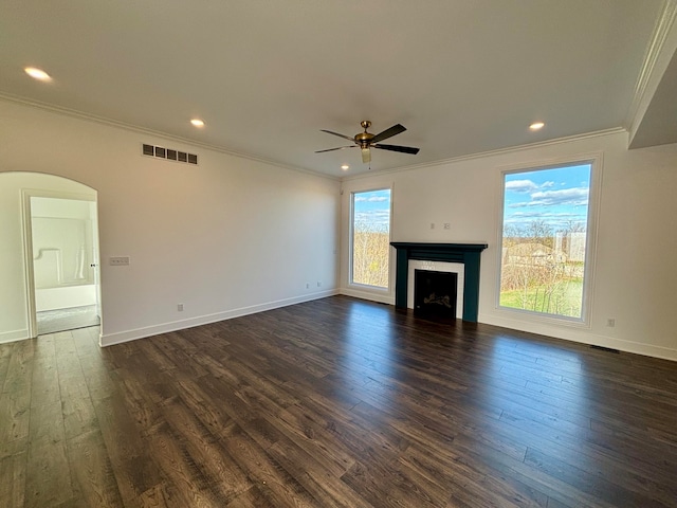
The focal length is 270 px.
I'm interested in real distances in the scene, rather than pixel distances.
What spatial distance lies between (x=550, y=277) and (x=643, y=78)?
275 cm

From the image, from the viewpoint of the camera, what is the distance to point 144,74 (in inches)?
99.9

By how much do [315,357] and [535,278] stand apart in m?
3.74

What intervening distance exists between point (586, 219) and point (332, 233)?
15.6 feet

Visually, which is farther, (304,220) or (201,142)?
(304,220)

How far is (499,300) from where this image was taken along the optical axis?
15.4 feet

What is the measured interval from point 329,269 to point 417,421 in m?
4.84

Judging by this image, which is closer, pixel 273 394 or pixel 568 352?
pixel 273 394

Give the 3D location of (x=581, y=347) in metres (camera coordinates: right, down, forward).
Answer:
(3.35, 1.29, 3.75)

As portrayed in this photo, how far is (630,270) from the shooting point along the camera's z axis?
362 cm

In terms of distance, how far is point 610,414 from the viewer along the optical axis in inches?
91.3

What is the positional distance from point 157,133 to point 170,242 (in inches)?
62.9

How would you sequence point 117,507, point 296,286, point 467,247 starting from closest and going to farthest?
1. point 117,507
2. point 467,247
3. point 296,286

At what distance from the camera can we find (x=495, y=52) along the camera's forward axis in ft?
7.15

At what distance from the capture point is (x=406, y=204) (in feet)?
19.0

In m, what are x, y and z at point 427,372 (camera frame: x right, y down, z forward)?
(1.00, 1.32, 3.03)

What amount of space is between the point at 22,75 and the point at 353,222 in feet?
18.2

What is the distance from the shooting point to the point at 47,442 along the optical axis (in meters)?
1.94

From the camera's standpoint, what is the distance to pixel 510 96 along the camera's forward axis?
112 inches

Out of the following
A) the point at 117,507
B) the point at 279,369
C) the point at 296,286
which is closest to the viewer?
the point at 117,507

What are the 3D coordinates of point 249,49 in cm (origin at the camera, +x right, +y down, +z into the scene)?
(-72, -165, 219)

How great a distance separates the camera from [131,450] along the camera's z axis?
6.14ft

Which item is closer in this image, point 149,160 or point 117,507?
point 117,507
